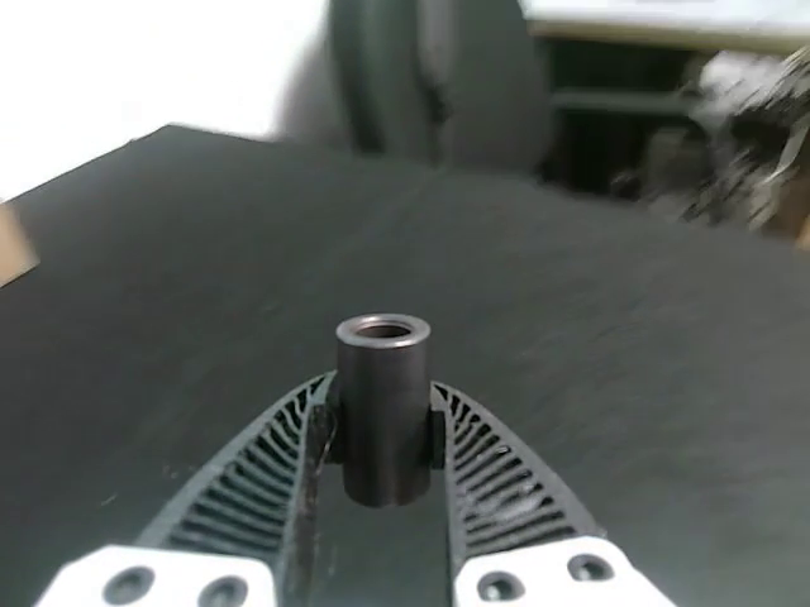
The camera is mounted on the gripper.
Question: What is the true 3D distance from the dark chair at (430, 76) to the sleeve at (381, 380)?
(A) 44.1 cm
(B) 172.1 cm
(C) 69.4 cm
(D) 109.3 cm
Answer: (C) 69.4 cm

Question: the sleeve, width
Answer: 2.0 cm

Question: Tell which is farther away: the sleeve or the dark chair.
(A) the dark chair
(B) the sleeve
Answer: (A) the dark chair

